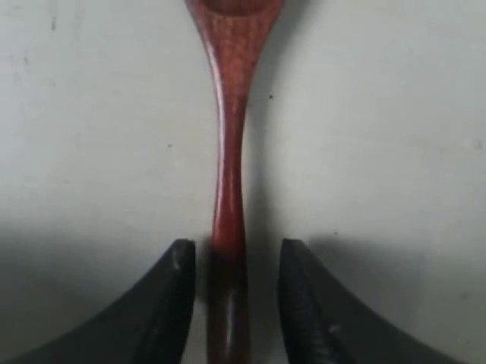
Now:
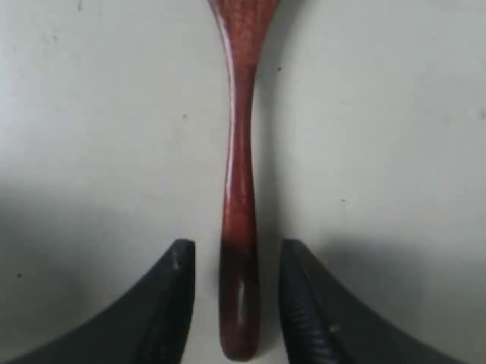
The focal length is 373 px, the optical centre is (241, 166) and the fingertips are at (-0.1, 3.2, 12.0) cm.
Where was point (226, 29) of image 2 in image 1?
[215, 56]
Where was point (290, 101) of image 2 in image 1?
[282, 127]
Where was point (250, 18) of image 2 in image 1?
[241, 45]
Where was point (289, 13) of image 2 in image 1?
[282, 39]
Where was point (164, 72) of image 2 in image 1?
[148, 100]
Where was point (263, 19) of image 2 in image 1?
[254, 47]
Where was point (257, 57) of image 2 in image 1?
[247, 86]
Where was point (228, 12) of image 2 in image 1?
[217, 38]
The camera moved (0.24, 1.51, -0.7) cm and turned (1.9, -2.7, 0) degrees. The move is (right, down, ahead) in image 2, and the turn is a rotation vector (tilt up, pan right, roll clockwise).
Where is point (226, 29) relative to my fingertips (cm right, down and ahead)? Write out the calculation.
Same point in image 1: (215, 56)
Lens distortion: small
With the camera's turn undone = (215, 56) rotated by (-1.9, 2.7, 0) degrees = (233, 70)
Shift in y = 70 − 29 = 41 px
Pixels from centre = 70 − 166 = -96 px
Depth = (focal length × move down − pixels from centre × move ahead) / shift = (373 × 1.51 − (-96) × (-0.7)) / 41 = (563.23 − 67.2) / 41 = 496.03 / 41 = 12.1 cm
Right of the camera = (x − centre x) × depth / focal length = (226 − 241) × 12.1 / 373 = -0.5 cm
Down from the camera = (y − centre y) × depth / focal length = (29 − 166) × 12.1 / 373 = -4.4 cm
From the fingertips = (right, down, depth) − fingertips = (-0.5, -4.4, 12.1) − (-0.1, 3.2, 12.0) = (-0.4, -7.6, 0.1) cm
Would closing now pinch that exact spot? no
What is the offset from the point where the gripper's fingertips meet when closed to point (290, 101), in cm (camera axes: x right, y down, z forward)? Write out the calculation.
Same point in image 1: (282, 127)
Lens distortion: small
With the camera's turn undone = (282, 127) rotated by (-1.9, 2.7, 0) degrees = (300, 139)
Shift in y = 139 − 101 = 38 px
Pixels from centre = 139 − 166 = -27 px
Depth = (focal length × move down − pixels from centre × move ahead) / shift = (373 × 1.51 − (-27) × (-0.7)) / 38 = (563.23 − 18.9) / 38 = 544.33 / 38 = 14.3 cm
Right of the camera = (x − centre x) × depth / focal length = (290 − 241) × 14.3 / 373 = 1.9 cm
Down from the camera = (y − centre y) × depth / focal length = (101 − 166) × 14.3 / 373 = -2.5 cm
From the fingertips = (right, down, depth) − fingertips = (1.9, -2.5, 14.3) − (-0.1, 3.2, 12.0) = (2.0, -5.7, 2.3) cm
Would closing now pinch that exact spot? no
